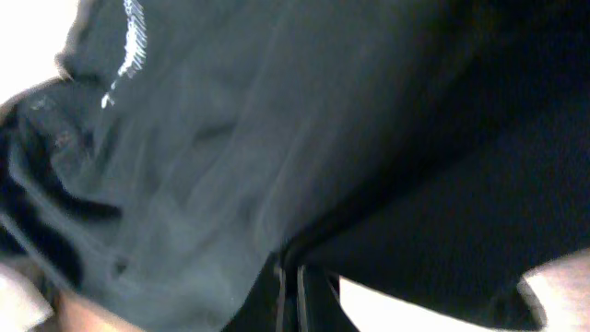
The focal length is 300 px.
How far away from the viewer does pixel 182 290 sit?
0.837ft
